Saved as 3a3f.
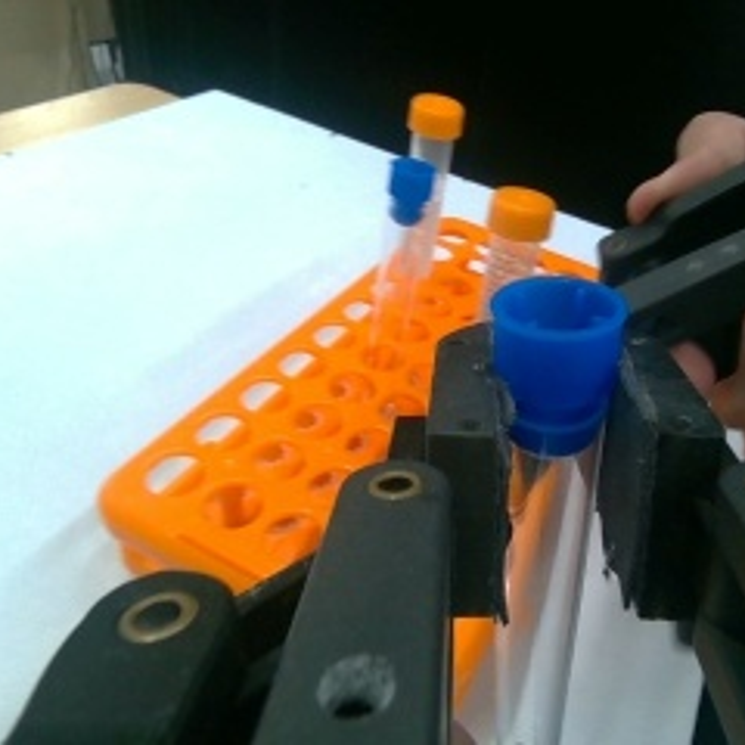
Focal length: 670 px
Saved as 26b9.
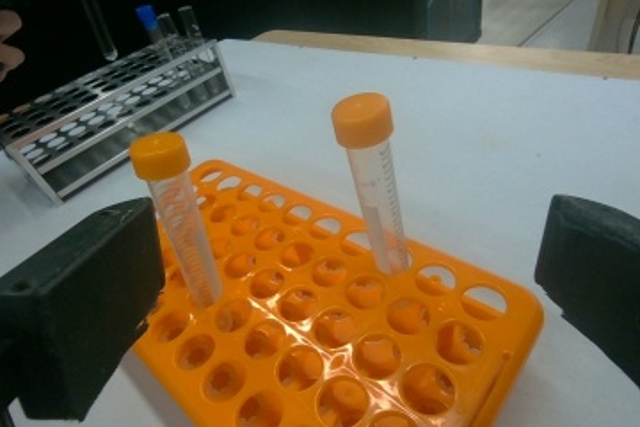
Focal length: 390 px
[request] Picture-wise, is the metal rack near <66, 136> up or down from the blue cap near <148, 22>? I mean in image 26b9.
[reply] down
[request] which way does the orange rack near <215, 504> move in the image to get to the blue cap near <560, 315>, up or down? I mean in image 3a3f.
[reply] up
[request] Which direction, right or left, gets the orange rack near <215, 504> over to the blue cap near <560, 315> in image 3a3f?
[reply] right
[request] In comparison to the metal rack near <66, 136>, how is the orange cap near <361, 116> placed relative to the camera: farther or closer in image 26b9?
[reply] closer
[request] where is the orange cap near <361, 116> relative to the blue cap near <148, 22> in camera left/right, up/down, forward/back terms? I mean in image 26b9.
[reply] 19.4 cm right, 16.9 cm down and 27.2 cm back
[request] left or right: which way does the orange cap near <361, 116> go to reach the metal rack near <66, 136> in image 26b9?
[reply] left
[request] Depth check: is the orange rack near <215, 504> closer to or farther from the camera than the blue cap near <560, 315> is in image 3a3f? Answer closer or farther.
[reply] farther
